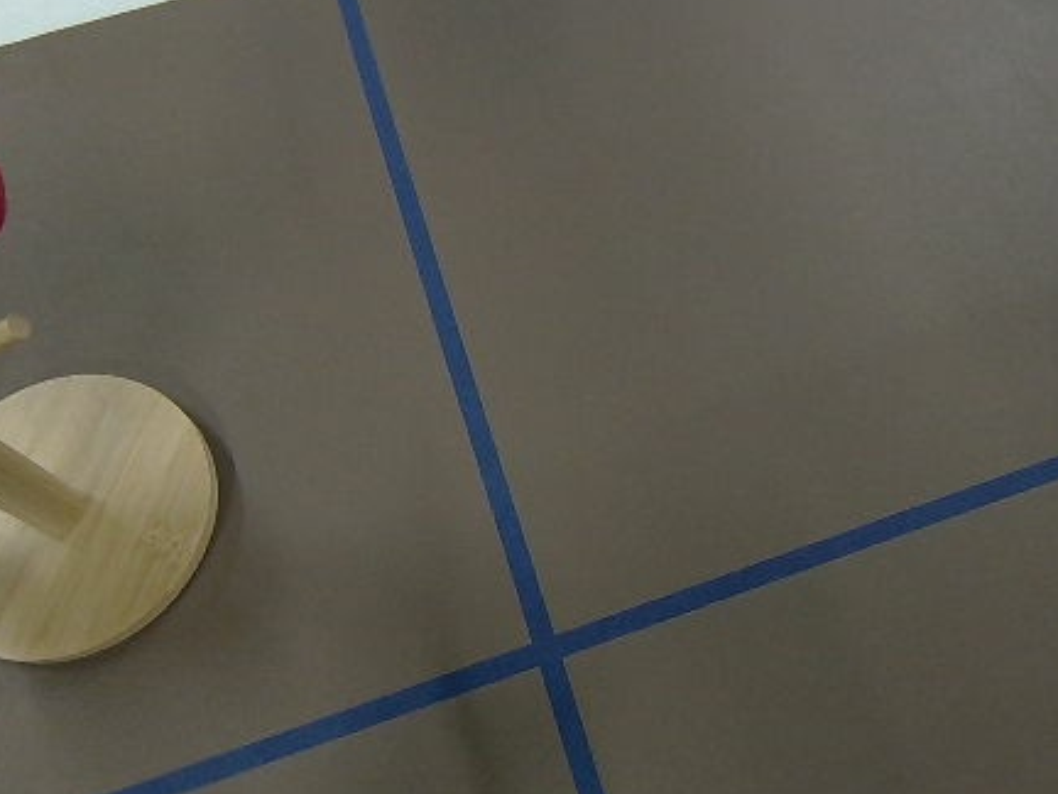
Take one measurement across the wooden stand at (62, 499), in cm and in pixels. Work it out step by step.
Real size ≈ 12.7 cm
Edges: (62, 378), (62, 660)
Apparent size = 660 − 378 = 282 px
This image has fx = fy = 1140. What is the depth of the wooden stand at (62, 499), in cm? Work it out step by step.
Depth = focal length × real size / apparent size = 1140 × 12.7 / 282 = 51.3 cm
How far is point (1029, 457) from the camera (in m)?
0.517
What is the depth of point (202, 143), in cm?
58.0
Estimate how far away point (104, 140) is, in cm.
58.0
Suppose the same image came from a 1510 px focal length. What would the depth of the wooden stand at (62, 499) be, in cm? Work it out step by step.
Depth = focal length × real size / apparent size = 1510 × 12.7 / 282 = 68.0 cm
